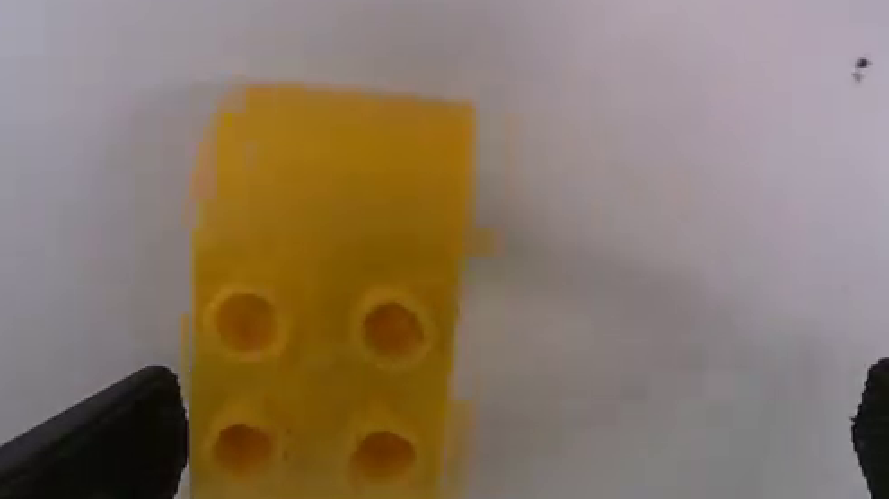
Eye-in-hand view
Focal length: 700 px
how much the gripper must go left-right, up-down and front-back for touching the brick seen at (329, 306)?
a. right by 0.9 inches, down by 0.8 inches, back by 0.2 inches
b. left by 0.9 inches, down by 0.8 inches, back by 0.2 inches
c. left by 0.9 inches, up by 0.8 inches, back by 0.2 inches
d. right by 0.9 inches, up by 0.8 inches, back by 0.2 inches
c
